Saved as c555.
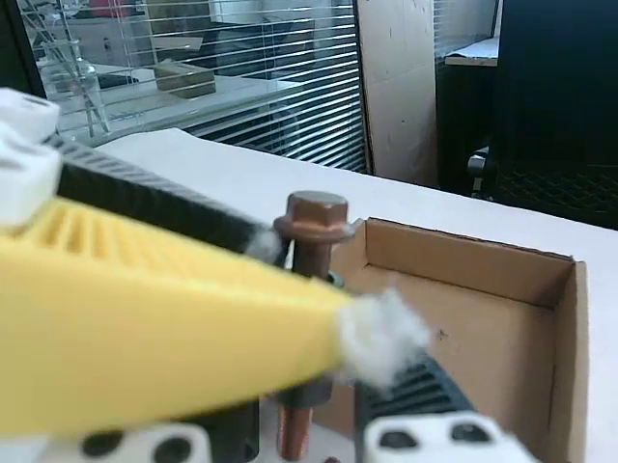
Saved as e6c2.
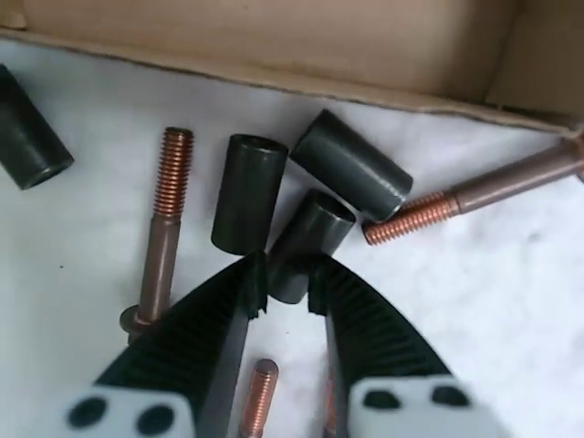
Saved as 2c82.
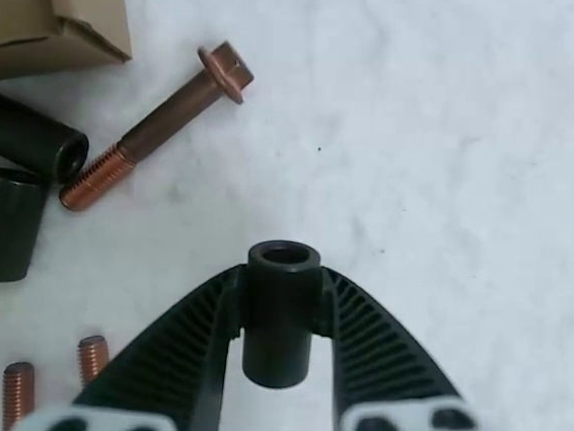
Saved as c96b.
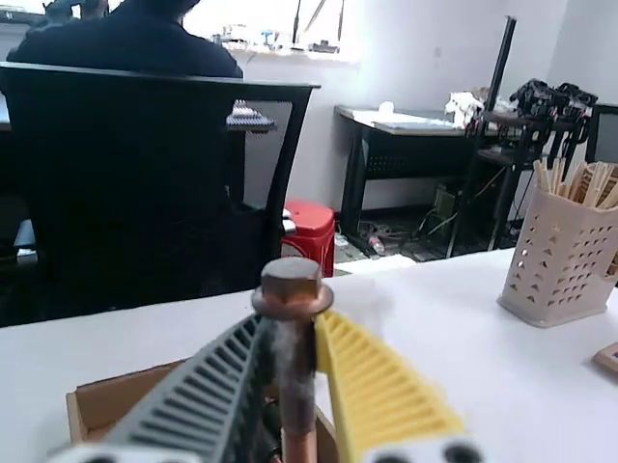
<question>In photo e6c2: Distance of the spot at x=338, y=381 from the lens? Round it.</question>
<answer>From the look of it, the spot at x=338, y=381 is 9 centimeters from the camera.</answer>
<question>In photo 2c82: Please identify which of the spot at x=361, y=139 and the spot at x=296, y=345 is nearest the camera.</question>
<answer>From the camera's viewpoint, the closer of the spot at x=361, y=139 and the spot at x=296, y=345 is the spot at x=296, y=345.</answer>
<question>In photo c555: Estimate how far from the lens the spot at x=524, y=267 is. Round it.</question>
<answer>The spot at x=524, y=267 is at a depth of 29 centimeters.</answer>
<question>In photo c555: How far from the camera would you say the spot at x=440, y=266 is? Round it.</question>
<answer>The camera depth at the spot at x=440, y=266 is 33 centimeters.</answer>
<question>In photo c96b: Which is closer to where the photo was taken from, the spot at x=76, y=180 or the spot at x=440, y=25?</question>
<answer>Comparing how far the spot at x=76, y=180 and the spot at x=440, y=25 are from the camera, the nearer is the spot at x=76, y=180.</answer>
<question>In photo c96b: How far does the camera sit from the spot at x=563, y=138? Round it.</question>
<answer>Relative to the camera, the spot at x=563, y=138 sits at a depth of 172 centimeters.</answer>
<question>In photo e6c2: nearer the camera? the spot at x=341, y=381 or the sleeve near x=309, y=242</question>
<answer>Of the spot at x=341, y=381 and the sleeve near x=309, y=242, nearest the camera position is the spot at x=341, y=381.</answer>
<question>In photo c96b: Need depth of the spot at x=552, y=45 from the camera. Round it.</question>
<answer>Seen from the camera, the spot at x=552, y=45 lies at a depth of 237 centimeters.</answer>
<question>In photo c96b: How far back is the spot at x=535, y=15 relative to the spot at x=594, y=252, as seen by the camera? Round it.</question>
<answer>Taking the spot at x=594, y=252 as the reference, the spot at x=535, y=15 is farther away by 179 centimeters.</answer>
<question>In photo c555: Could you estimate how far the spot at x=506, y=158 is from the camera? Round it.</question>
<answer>The spot at x=506, y=158 has a depth from the camera of 73 centimeters.</answer>
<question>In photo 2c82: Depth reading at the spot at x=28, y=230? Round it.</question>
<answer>Seen from the camera, the spot at x=28, y=230 lies at a depth of 15 centimeters.</answer>
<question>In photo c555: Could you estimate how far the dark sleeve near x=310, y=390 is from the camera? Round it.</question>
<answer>From the lens, the dark sleeve near x=310, y=390 is about 13 centimeters away.</answer>
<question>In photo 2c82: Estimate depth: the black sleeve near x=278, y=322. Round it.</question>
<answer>Along the camera's viewing axis, the black sleeve near x=278, y=322 is 12 centimeters out.</answer>
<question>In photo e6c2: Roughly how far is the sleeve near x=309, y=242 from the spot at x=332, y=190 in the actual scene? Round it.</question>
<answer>The direct distance between the sleeve near x=309, y=242 and the spot at x=332, y=190 works out to 2 centimeters.</answer>
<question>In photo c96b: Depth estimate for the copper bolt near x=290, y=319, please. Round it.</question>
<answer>Relative to the camera, the copper bolt near x=290, y=319 sits at a depth of 11 centimeters.</answer>
